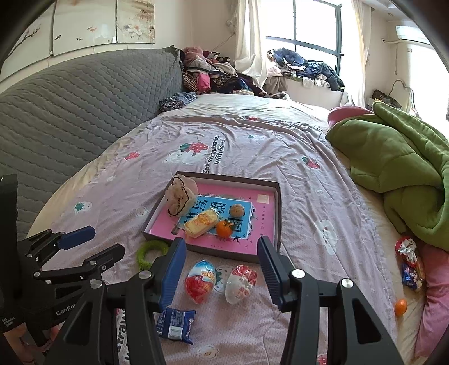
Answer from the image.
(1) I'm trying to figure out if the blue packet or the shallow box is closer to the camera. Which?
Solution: The blue packet.
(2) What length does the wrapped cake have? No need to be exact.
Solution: 3 in.
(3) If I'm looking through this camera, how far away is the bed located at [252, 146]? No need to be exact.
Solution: 25 in.
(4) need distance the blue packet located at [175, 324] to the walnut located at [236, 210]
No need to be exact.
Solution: 11 in.
